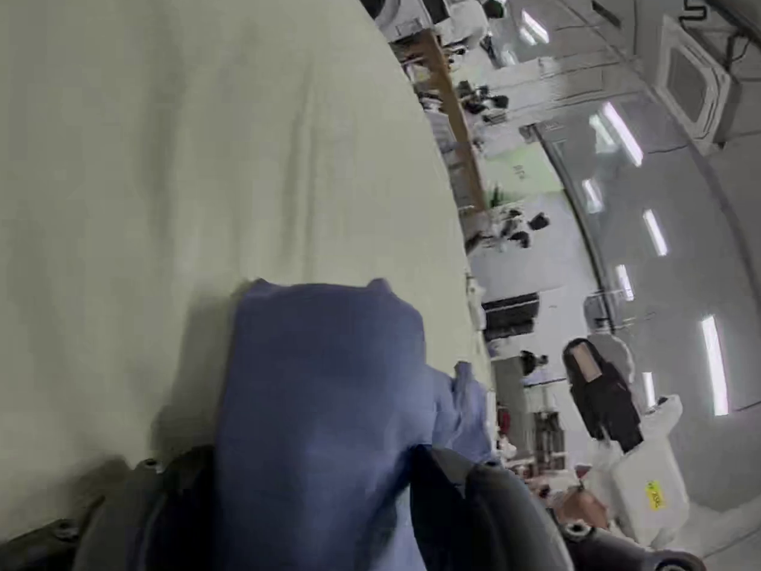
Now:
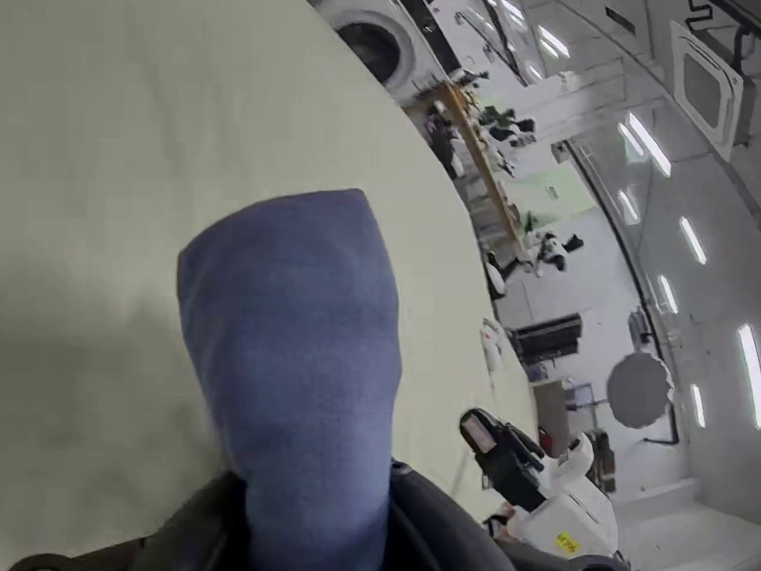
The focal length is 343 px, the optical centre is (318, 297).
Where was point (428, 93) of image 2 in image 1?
[410, 39]
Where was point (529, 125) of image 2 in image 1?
[503, 101]
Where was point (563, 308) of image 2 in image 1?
[522, 286]
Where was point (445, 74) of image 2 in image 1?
[431, 21]
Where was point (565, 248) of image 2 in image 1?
[530, 225]
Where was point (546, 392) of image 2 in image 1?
[503, 368]
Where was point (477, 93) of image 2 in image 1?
[454, 66]
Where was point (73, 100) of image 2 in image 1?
out of view
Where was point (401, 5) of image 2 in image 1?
out of view
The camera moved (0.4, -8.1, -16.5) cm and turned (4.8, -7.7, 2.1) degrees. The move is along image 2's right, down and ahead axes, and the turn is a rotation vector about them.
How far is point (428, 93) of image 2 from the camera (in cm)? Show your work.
Match in image 1: (410, 39)
Lens distortion: too large to triangulate
Depth by eye ≈ 149.2 cm
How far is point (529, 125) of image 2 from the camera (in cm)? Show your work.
Match in image 1: (503, 101)
Lens distortion: too large to triangulate
Depth by eye ≈ 358.8 cm
